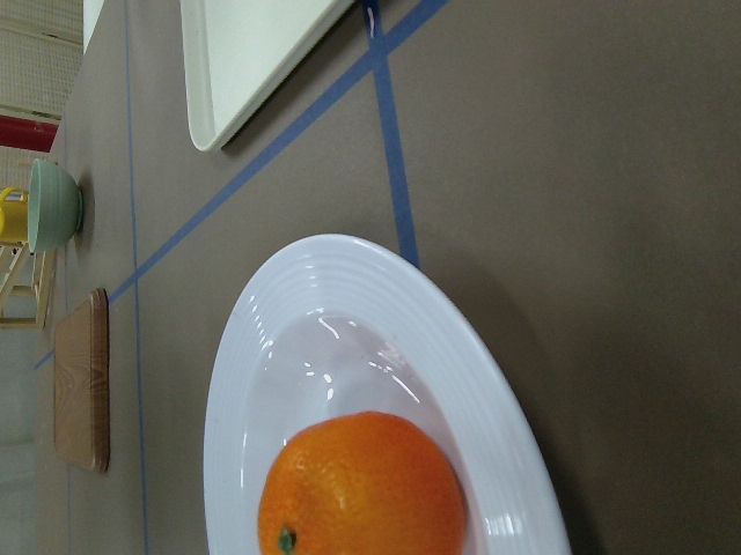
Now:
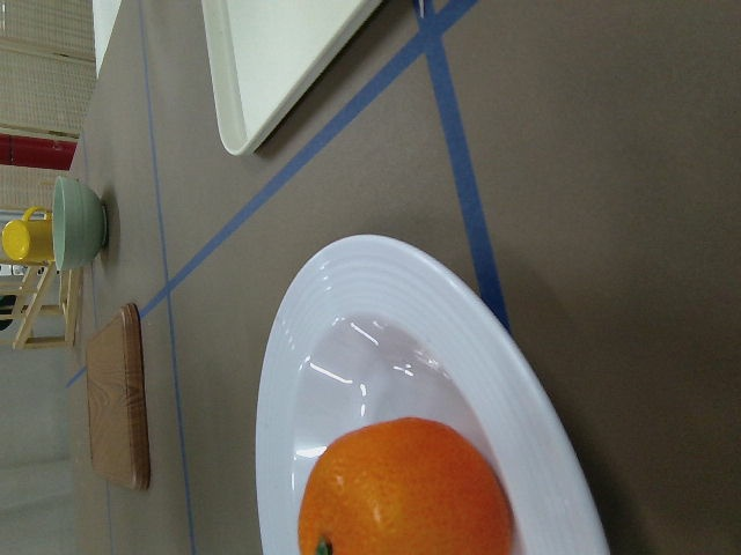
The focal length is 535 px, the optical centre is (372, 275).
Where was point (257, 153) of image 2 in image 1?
[223, 150]
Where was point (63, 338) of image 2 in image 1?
[33, 319]
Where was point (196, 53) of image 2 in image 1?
[174, 49]
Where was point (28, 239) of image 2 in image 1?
[3, 219]
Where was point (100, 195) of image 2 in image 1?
[77, 180]
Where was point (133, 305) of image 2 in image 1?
[103, 291]
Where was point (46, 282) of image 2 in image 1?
[19, 263]
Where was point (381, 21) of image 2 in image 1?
[338, 37]
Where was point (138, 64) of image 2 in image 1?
[120, 53]
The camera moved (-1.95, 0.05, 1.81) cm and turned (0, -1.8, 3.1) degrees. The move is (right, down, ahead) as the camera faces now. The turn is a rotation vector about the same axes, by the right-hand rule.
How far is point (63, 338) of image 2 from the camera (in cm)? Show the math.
Same point in image 1: (33, 319)
Lens distortion: small
With the camera's turn undone = (33, 319) rotated by (0, 1.8, -3.1) degrees = (59, 336)
Shift in x = 59 - 63 = -4 px, too small to triangulate
Depth by eye ≈ 105.7 cm
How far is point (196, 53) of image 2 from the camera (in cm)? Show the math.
Same point in image 1: (174, 49)
Lens distortion: small
With the camera's turn undone = (174, 49) rotated by (0, 1.8, -3.1) degrees = (181, 62)
Shift in x = 181 - 196 = -15 px
Pixels from centre = 181 - 372 = -191 px
Depth = (focal length · move right - pixels from centre · move ahead) / shift = (535 · (-1.95) - (-191) · 1.81) / (-15) = (-1043.25 - (-345.71)) / (-15) = -697.54 / (-15) = 46.5 cm
